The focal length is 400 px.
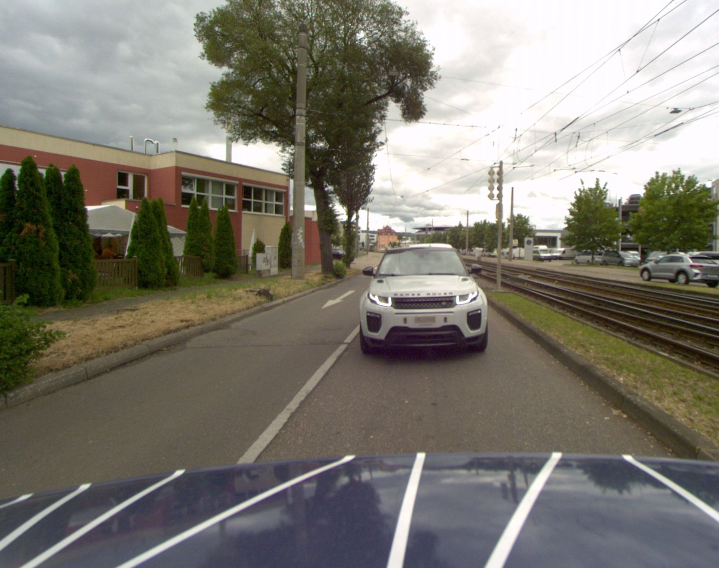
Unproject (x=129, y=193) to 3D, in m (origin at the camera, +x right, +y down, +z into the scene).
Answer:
(-12.98, -5.34, 25.49)

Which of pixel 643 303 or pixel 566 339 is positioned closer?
pixel 566 339

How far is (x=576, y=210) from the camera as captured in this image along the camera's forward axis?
134ft

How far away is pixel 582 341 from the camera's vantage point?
6235mm

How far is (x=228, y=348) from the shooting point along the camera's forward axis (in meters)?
7.80

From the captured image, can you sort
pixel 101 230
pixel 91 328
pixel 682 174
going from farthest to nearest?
pixel 682 174
pixel 101 230
pixel 91 328

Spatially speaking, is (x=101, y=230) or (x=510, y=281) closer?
(x=101, y=230)

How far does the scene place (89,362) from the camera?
6382 millimetres

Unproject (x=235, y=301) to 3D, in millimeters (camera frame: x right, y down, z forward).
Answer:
(-3212, 434, 11725)

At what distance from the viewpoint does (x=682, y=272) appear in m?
17.0

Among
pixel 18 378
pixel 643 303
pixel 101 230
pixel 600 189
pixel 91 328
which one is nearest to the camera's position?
pixel 18 378

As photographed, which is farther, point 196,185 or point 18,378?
point 196,185

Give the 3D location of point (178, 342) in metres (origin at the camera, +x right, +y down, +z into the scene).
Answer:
(-3.11, 1.01, 7.93)

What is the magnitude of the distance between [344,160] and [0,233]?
42.3 feet

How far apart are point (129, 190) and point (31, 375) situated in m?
23.1

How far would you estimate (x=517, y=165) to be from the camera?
61.2 feet

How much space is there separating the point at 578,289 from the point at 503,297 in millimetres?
6254

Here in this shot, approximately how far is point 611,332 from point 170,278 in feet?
45.9

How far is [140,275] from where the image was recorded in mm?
14250

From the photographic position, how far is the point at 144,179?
2653 centimetres

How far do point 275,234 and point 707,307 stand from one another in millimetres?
26171

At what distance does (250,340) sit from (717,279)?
18.8 m

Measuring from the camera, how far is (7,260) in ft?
34.2
